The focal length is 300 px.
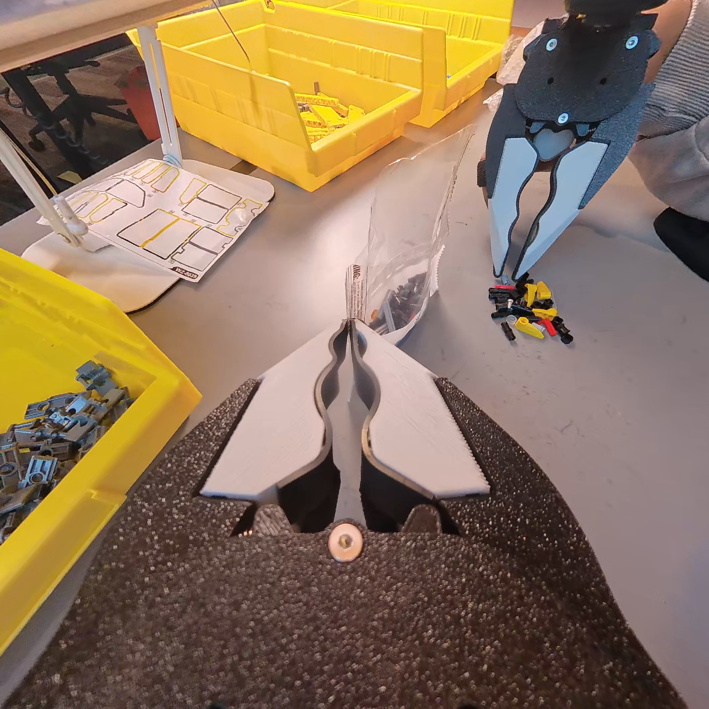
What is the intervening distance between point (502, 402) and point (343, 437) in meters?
0.11

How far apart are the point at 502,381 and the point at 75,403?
0.960ft

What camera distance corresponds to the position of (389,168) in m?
0.16

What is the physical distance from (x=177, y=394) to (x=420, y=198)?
0.17 m

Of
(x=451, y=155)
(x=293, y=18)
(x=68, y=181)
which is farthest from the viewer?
(x=68, y=181)

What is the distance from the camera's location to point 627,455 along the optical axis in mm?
189

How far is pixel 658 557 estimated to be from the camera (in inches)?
6.33

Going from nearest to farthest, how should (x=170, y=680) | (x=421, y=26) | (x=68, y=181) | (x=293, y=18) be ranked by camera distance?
1. (x=170, y=680)
2. (x=421, y=26)
3. (x=293, y=18)
4. (x=68, y=181)

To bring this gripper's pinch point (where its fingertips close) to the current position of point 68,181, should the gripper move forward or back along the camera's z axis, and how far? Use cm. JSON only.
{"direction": "forward", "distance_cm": 144.7}

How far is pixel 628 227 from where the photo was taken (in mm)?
309

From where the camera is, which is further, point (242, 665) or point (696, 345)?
point (696, 345)

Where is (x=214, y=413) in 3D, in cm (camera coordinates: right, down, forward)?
(-3.9, 1.7, 8.3)

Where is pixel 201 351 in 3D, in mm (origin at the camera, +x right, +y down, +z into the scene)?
(-121, -2, 235)

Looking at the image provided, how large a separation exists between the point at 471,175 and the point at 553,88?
0.17 meters

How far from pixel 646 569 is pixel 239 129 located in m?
0.51

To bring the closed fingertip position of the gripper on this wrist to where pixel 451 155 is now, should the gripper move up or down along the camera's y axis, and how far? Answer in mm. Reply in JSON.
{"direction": "up", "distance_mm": 83}

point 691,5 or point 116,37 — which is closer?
point 691,5

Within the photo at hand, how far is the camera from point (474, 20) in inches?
18.15

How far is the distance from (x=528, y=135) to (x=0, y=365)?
0.44 meters

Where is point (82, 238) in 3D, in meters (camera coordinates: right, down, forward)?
(-0.255, -0.108, 0.278)

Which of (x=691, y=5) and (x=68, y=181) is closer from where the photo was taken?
(x=691, y=5)

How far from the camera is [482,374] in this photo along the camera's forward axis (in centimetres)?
22.2

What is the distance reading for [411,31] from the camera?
34.4 cm

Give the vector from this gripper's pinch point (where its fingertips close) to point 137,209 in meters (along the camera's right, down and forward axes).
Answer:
(-0.218, -0.131, 0.146)

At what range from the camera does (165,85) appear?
0.897 ft

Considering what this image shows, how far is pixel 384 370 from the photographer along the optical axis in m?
0.10

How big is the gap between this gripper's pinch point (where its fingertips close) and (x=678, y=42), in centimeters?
31.2
